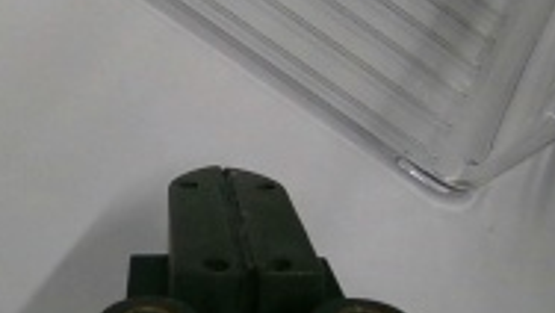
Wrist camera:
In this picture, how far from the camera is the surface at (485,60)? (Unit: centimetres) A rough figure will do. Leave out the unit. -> 16
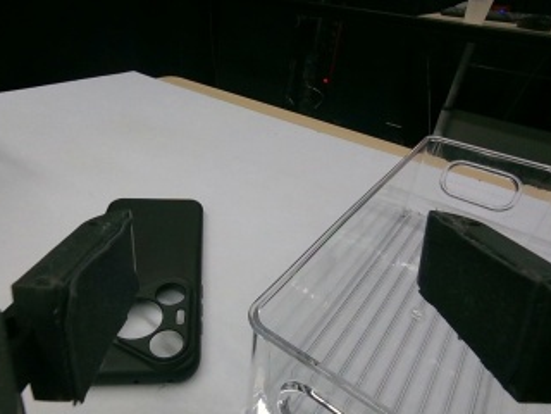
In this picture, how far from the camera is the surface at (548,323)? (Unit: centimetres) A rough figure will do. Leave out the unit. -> 7
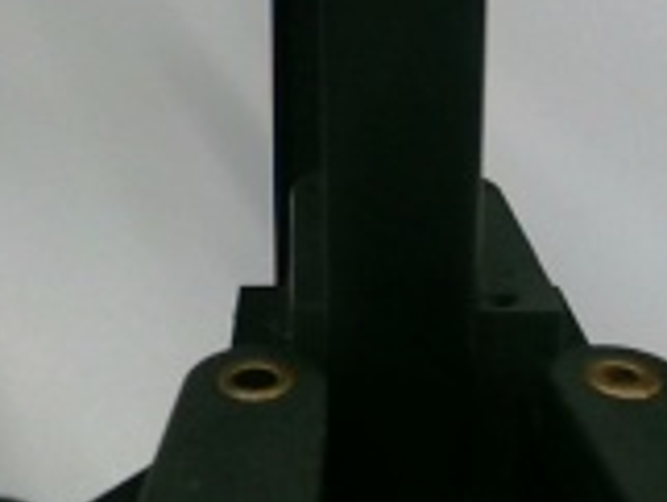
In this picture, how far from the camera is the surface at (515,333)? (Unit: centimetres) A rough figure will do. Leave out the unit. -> 8
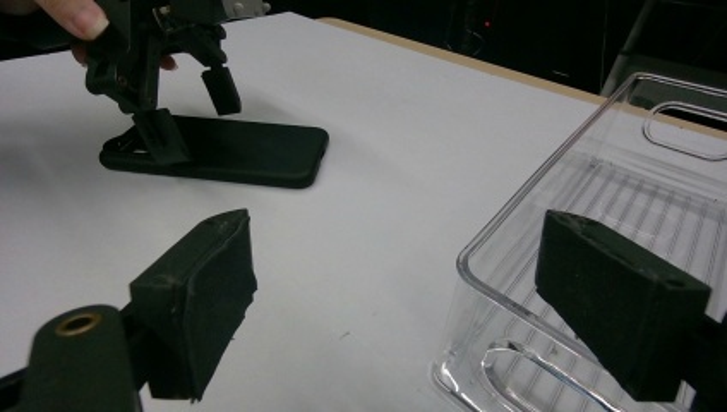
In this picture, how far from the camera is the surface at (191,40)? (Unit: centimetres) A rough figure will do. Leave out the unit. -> 27
